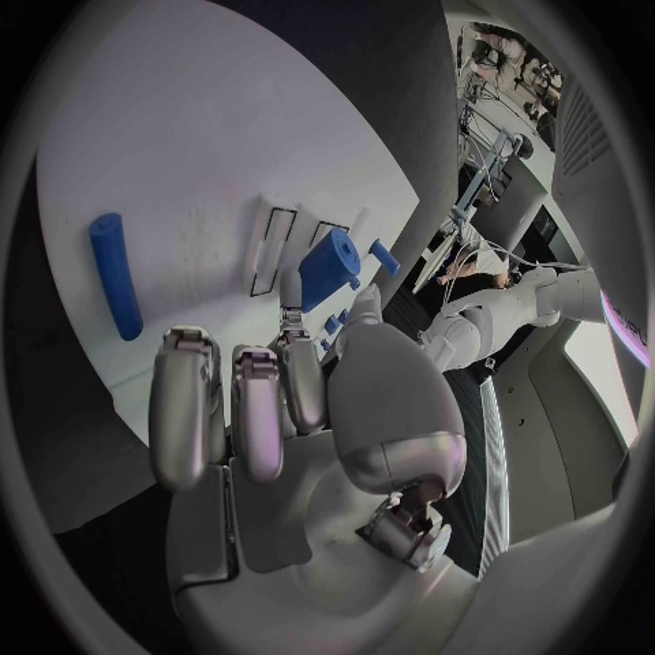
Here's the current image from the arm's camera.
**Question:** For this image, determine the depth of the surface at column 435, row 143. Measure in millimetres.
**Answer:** 183 millimetres

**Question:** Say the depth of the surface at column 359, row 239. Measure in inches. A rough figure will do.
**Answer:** 8 inches

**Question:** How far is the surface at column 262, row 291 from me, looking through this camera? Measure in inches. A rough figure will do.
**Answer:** 5 inches

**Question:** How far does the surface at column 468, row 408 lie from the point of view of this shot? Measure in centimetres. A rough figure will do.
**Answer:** 171 centimetres

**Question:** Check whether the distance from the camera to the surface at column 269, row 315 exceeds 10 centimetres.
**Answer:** Yes

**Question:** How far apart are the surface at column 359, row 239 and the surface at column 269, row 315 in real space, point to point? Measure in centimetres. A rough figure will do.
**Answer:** 12 centimetres

